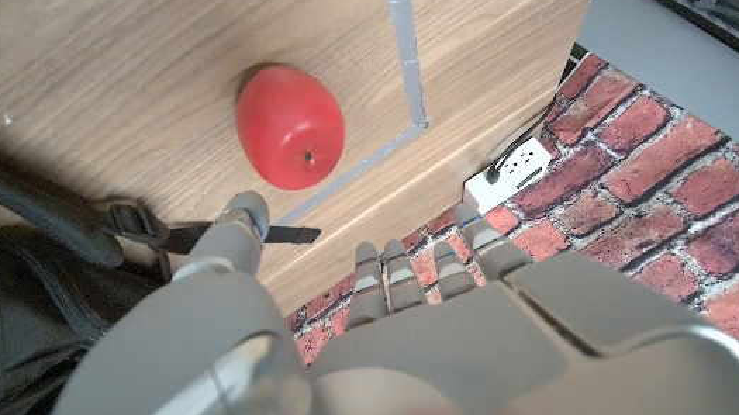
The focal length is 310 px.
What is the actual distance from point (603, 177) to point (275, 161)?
557 mm

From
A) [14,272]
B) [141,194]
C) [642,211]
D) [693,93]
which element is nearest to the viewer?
[14,272]

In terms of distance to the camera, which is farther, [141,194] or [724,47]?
[724,47]

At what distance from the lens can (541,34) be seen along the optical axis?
14.03 inches

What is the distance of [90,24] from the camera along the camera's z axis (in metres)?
0.167

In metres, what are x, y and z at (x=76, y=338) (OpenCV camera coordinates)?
(-0.204, 0.084, 0.211)

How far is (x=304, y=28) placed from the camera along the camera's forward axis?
8.83 inches

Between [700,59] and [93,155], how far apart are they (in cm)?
192.6

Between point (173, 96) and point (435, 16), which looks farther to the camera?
point (435, 16)

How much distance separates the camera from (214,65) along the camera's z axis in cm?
21.1

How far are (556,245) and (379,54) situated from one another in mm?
423

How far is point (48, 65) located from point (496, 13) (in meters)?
0.329

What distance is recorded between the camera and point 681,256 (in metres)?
0.449

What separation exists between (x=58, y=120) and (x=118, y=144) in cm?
3.1

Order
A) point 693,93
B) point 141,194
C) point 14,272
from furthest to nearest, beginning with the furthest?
point 693,93 > point 141,194 > point 14,272

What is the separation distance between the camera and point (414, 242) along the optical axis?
1.943 feet

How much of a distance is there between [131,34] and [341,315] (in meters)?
0.490

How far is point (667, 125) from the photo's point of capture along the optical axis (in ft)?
1.694

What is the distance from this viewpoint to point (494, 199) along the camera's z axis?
21.60 inches

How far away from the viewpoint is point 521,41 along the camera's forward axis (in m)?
0.349

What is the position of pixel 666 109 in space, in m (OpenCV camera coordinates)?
(0.479, -0.144, 0.523)

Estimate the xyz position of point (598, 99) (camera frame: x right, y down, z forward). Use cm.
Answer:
(40.1, -17.2, 56.8)
